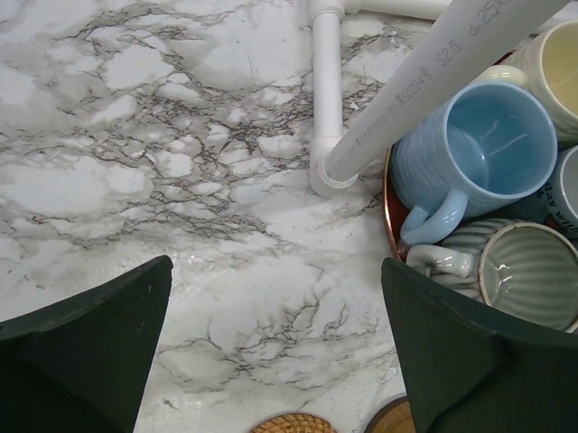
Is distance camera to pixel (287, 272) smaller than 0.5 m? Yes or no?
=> Yes.
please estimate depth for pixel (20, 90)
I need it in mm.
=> 297
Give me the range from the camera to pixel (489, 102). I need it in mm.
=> 283
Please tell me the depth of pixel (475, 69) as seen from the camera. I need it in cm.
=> 12.1
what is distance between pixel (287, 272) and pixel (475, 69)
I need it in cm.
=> 21.9
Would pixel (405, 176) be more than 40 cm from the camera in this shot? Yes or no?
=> No.
